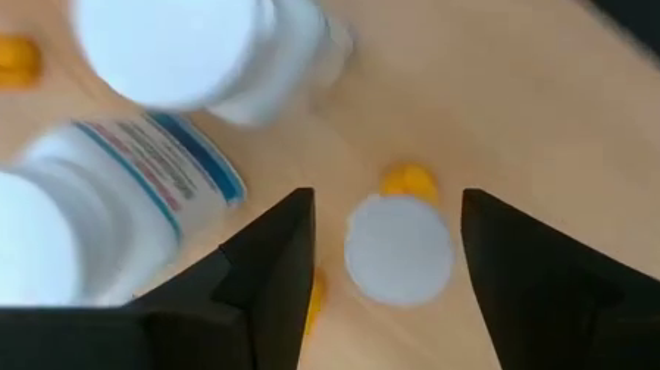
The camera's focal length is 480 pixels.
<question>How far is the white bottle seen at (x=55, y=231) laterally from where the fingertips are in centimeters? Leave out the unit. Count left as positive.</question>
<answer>+7.3</answer>
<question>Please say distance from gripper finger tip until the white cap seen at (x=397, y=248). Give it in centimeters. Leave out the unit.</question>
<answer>0.8</answer>
